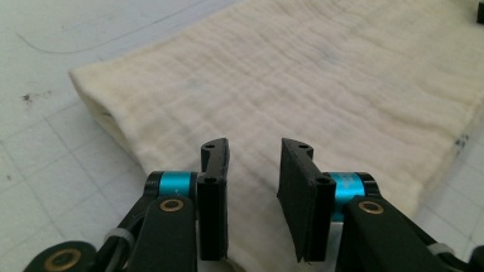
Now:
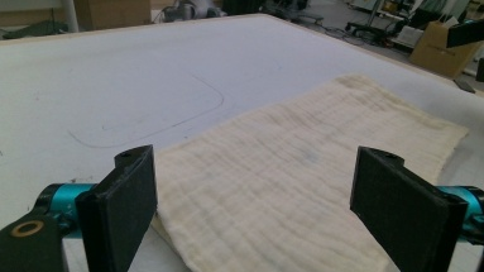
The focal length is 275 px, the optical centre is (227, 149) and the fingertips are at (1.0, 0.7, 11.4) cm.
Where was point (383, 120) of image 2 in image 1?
[426, 7]
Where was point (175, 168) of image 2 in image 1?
[146, 75]
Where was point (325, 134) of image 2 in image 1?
[349, 27]
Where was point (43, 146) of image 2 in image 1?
out of view
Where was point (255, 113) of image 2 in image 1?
[258, 0]
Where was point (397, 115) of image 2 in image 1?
[444, 1]
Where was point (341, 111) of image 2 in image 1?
out of view
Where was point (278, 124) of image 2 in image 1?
[288, 14]
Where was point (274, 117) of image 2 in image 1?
[284, 4]
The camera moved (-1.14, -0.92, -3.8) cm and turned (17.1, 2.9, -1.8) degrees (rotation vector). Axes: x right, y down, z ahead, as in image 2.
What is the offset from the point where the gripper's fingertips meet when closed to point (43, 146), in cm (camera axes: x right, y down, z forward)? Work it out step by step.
Match in image 1: out of view, so can't triangulate
Estimated depth ≈ 19.1 cm
Right of the camera = (x − centre x) × depth / focal length = (43 − 227) × 19.1 / 275 = -12.8 cm
Down from the camera = (y − centre y) × depth / focal length = (146 − 149) × 19.1 / 275 = -0.2 cm
From the fingertips = (right, down, depth) − fingertips = (-12.8, -0.2, 19.1) − (1.0, 0.7, 11.4) = (-13.8, -0.9, 7.7) cm
Between the fingers? no
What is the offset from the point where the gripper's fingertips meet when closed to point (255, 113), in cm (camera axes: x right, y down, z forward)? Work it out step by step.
Match in image 1: (258, 0)
Lens distortion: small
Corrected for the turn = (258, 0) rotated by (-17.1, -2.9, 1.8) degrees = (244, 95)
Disparity in y = 95 − 113 = -18 px
Pixels from centre = 95 − 149 = -54 px
Depth = (focal length × move down − pixels from centre × move ahead) / disparity = (275 × (-0.92) − (-54) × (-3.8)) / (-18) = (-253 − 205.2) / (-18) = -458.2 / (-18) = 25.5 cm
Right of the camera = (x − centre x) × depth / focal length = (255 − 227) × 25.5 / 275 = 2.6 cm
Down from the camera = (y − centre y) × depth / focal length = (113 − 149) × 25.5 / 275 = -3.3 cm
From the fingertips = (right, down, depth) − fingertips = (2.6, -3.3, 25.5) − (1.0, 0.7, 11.4) = (1.6, -4.0, 14.1) cm
Between the fingers? no
